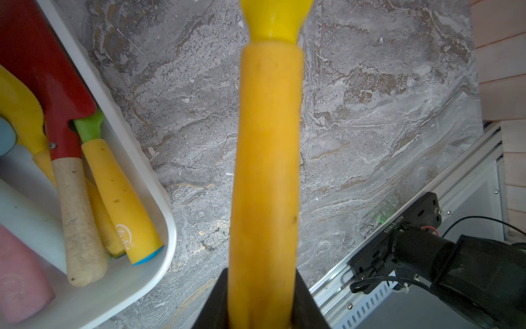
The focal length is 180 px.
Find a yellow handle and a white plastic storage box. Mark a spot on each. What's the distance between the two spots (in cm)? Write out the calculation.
Yellow handle: at (141, 240), depth ≈ 14.4 cm
White plastic storage box: at (81, 307), depth ≈ 14.3 cm
Gap in the image plane ≈ 6.7 cm
Depth gap = 14.4 - 14.3 = 0.1 cm
Distance = √(gap in the image plane² + depth gap²) = √(6.7² + 0.1²) = 6.7 cm
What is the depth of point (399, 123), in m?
0.281
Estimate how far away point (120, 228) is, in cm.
14.3
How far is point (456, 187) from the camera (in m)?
0.350
